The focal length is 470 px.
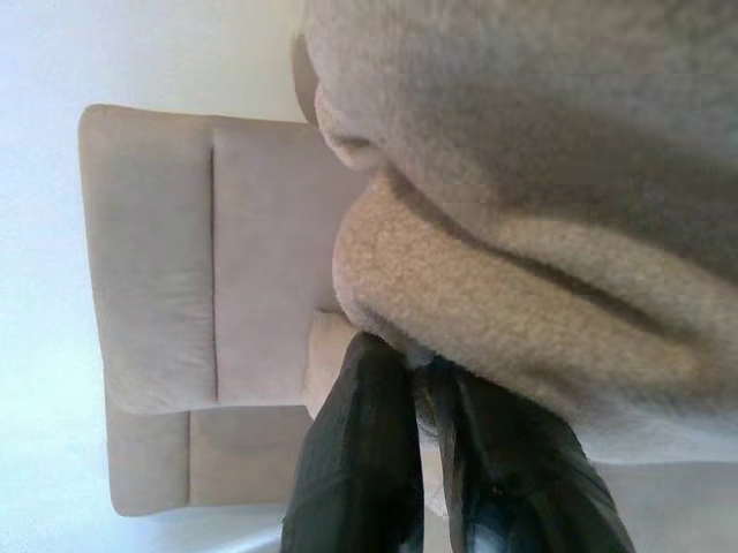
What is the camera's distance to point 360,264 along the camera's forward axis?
0.072 meters

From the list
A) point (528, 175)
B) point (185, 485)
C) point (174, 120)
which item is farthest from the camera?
point (185, 485)

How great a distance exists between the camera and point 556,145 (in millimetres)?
57

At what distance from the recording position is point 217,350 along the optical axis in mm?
924

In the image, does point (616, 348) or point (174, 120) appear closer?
point (616, 348)

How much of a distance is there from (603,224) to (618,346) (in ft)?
0.052

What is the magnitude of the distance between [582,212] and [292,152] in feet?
2.754

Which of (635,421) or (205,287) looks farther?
(205,287)

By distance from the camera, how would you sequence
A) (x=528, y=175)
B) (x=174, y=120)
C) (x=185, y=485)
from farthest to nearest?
(x=185, y=485) → (x=174, y=120) → (x=528, y=175)

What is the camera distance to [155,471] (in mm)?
1019

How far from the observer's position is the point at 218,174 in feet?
2.736

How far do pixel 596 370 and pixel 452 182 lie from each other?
0.031m

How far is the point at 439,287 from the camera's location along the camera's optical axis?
65mm

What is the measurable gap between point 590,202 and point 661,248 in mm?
10

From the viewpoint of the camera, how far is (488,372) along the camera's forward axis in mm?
64

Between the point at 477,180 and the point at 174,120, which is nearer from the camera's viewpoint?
the point at 477,180

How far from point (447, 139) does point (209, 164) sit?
841 mm

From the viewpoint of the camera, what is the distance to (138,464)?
3.279 feet

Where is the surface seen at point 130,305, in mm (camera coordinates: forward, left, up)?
(839, 429, -51)

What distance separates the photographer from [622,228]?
61 mm

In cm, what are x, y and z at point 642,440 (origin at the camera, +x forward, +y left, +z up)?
(6.8, -3.9, -2.4)

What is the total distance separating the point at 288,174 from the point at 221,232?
16.1 centimetres

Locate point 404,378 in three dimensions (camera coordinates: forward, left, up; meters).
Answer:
(0.070, -0.005, -0.015)
